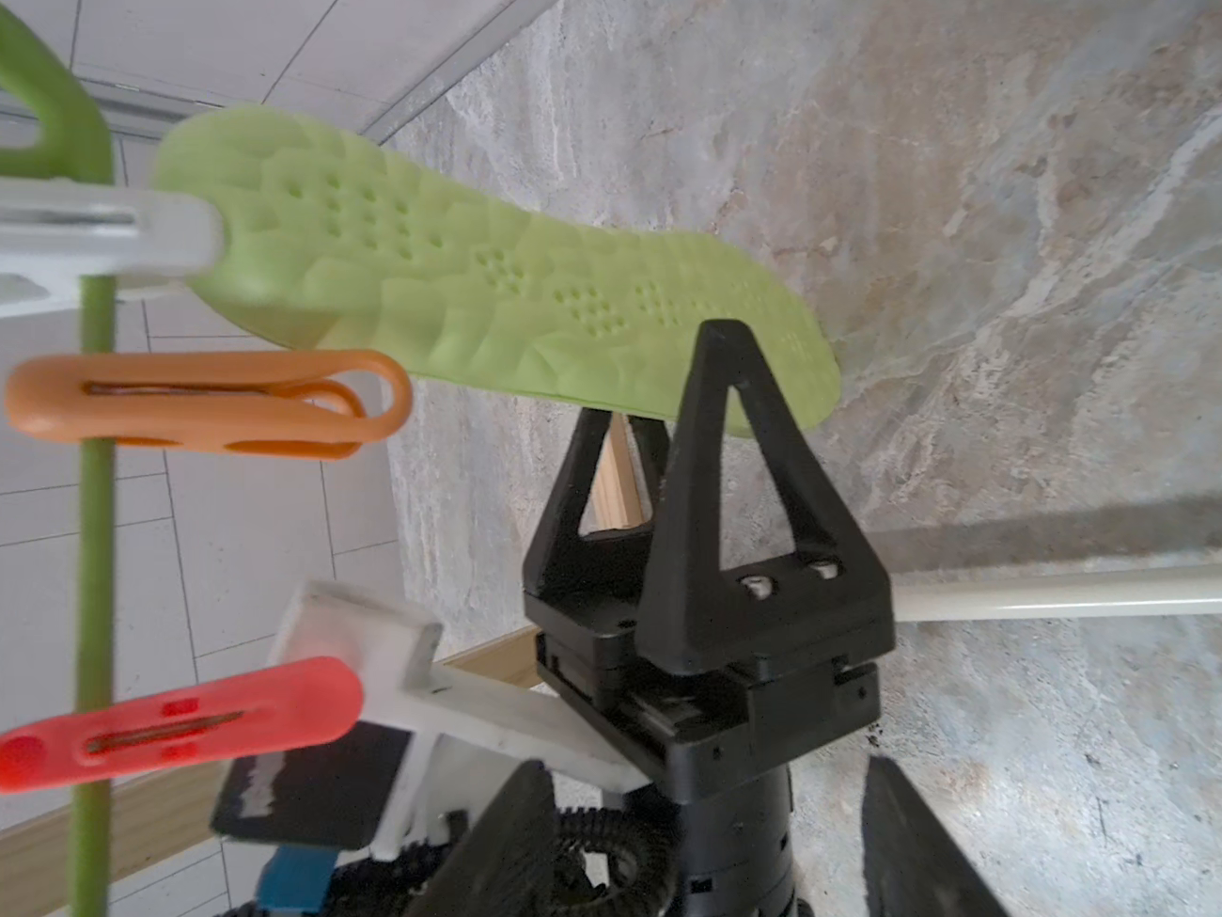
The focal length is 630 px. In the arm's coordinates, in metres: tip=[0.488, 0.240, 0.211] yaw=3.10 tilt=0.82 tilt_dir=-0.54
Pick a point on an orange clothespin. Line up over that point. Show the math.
Orange clothespin: at (202, 402)
Spot straight below the gripper: (1058, 533)
Offset right in the image ~ -0.081 m
Offset up in the image ~ 0.052 m
Image right, in the arm's axes = (cos(yaw), sin(yaw)) = (cos(3.10), sin(3.10)) = (-0.999, 0.042)
Image up, in the arm's axes = (-sin(yaw), cos(yaw)) = (-0.042, -0.999)
Move = offset right * image right + offset up * image up = -0.081 * (-0.999, 0.042) + 0.052 * (-0.042, -0.999) = (0.079, -0.055) m
New position = tip + move = (0.488, 0.240) + (0.079, -0.055) = (0.567, 0.185) m
Length of the move = sqrt(0.079**2 + (-0.055)**2) = 0.096 m
Lined up before moving (within 0.02 m)? 0.096 >= 0.02, so no
